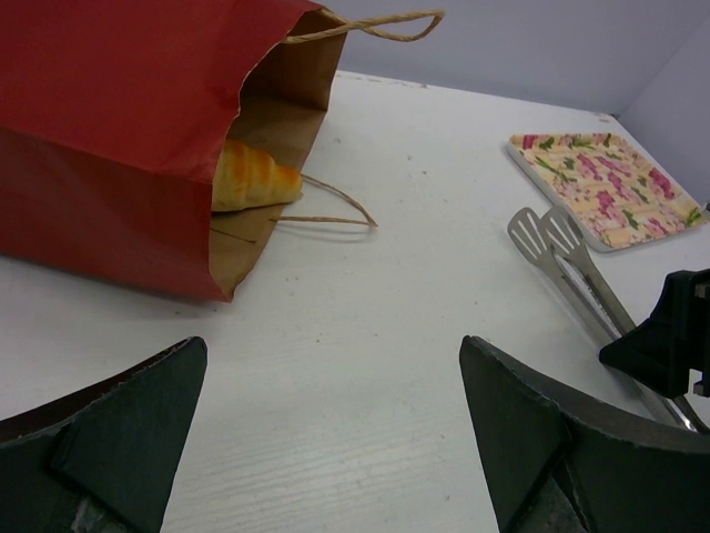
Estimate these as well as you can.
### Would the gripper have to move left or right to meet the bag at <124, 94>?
Left.

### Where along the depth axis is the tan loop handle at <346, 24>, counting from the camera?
27.4 cm.

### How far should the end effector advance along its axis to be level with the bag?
12.7 cm.

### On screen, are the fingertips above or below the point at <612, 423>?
Above.

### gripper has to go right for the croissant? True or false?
False.

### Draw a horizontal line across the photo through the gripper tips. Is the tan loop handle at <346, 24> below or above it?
Above.

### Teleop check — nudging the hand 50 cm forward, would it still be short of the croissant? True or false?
False.

